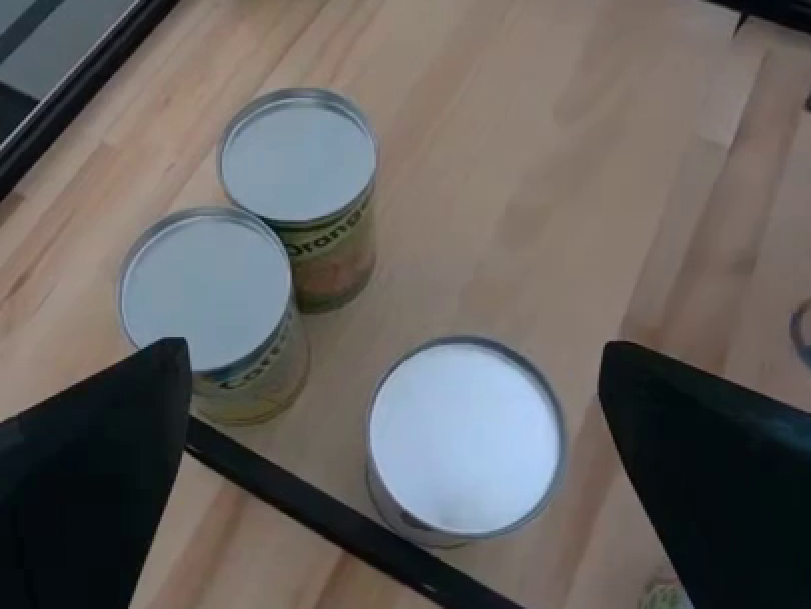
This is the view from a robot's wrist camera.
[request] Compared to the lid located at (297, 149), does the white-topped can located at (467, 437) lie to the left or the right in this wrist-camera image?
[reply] right
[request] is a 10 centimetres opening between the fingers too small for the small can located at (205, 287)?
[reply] no
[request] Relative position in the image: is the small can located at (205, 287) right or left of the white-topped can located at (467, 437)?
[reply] left
